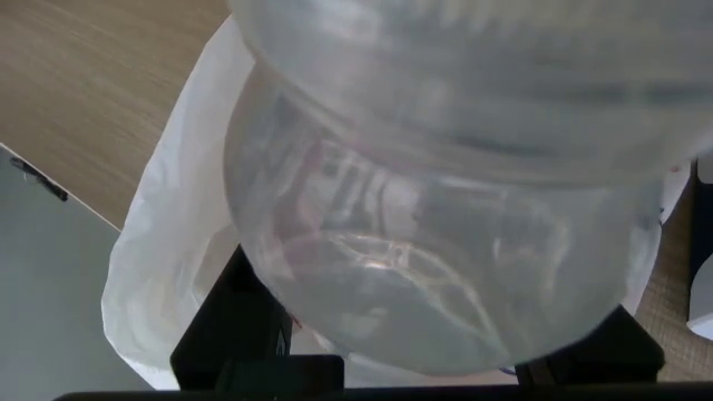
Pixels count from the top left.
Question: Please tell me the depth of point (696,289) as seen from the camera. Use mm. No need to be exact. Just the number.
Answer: 166

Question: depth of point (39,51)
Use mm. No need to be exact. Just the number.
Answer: 332

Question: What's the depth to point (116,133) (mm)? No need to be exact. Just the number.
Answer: 264

